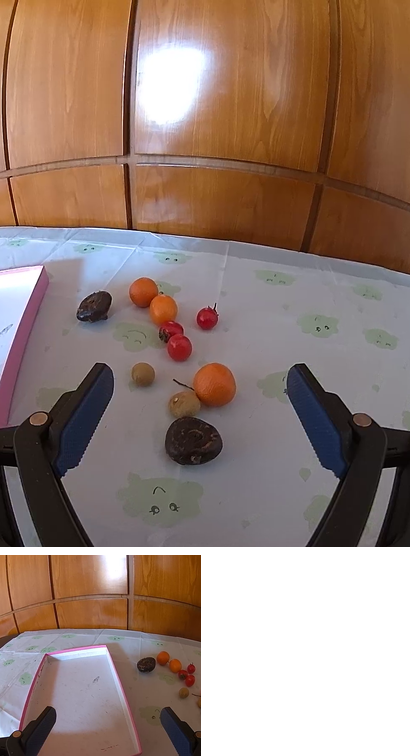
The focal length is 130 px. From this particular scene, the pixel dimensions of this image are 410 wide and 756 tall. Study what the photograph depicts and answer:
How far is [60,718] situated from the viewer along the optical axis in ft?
0.662

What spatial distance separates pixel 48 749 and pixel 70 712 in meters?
0.084

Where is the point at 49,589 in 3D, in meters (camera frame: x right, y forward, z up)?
(-0.272, 0.558, 0.352)

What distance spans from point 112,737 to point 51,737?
0.345 ft

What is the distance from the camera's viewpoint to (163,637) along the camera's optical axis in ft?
1.576

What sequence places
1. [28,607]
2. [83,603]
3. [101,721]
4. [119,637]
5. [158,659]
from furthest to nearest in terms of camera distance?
[28,607] > [83,603] > [119,637] > [158,659] > [101,721]

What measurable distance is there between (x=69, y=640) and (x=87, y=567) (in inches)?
13.57

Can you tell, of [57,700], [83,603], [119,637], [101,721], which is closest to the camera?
[101,721]

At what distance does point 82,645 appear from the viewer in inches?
17.50

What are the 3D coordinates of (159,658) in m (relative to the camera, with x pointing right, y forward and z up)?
(0.165, 0.324, -0.006)

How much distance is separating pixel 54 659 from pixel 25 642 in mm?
310

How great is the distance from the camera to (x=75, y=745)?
157 mm

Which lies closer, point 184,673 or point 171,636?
point 184,673

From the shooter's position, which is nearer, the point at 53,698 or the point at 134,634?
the point at 53,698

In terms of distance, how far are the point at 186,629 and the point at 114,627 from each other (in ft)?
1.148

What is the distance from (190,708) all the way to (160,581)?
0.480 metres

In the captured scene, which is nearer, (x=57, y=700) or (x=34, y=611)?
(x=57, y=700)

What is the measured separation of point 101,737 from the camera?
0.168 metres

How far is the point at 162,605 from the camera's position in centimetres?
46.3

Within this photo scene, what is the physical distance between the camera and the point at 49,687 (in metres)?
0.272

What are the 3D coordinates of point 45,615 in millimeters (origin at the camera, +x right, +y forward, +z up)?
(-318, 647, 236)

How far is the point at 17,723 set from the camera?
187mm

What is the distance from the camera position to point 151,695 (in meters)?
0.242
